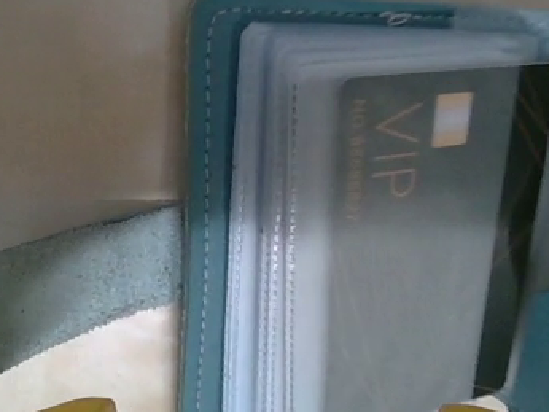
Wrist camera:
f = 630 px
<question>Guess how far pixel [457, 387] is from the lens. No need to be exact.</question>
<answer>16 cm</answer>
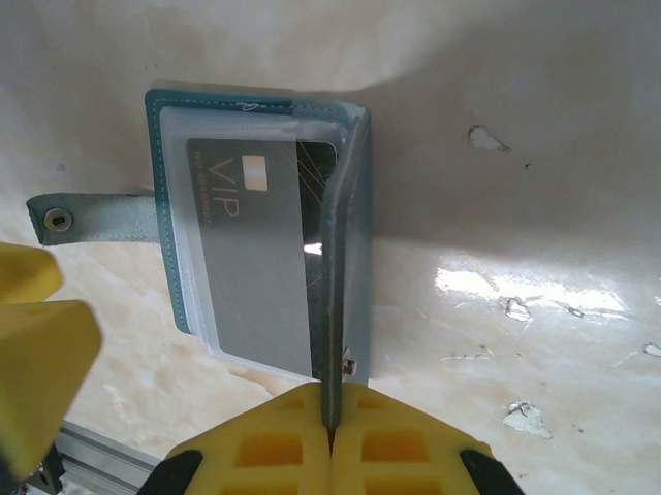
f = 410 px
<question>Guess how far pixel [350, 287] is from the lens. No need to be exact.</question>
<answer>13 cm</answer>
